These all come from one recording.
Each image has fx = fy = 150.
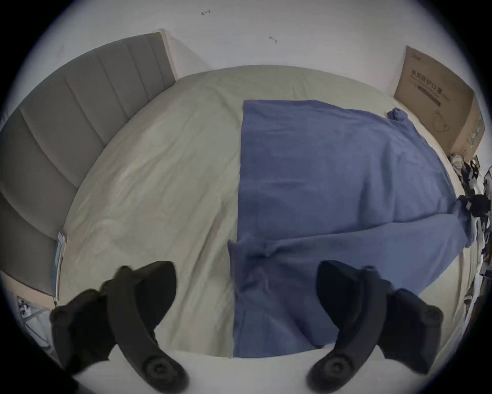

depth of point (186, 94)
38.1 cm.
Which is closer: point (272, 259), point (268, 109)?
Point (272, 259).
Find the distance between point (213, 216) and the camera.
15.0 cm.
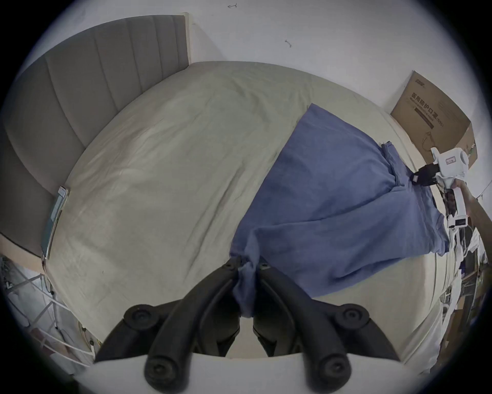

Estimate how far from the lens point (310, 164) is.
21.0 cm.
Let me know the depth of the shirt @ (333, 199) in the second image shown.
18.3 cm.
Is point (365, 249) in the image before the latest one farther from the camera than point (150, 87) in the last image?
No.
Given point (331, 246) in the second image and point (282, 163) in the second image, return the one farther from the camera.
Point (282, 163) in the second image.
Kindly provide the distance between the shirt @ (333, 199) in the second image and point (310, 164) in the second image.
6.5 cm.
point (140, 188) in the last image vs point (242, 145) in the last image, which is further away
Point (242, 145) in the last image.
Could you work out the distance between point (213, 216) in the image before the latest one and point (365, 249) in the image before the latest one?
17.0 cm.
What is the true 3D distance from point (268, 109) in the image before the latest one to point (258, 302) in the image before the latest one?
31.0 cm.
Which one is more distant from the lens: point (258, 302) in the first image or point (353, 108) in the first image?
Point (353, 108) in the first image.
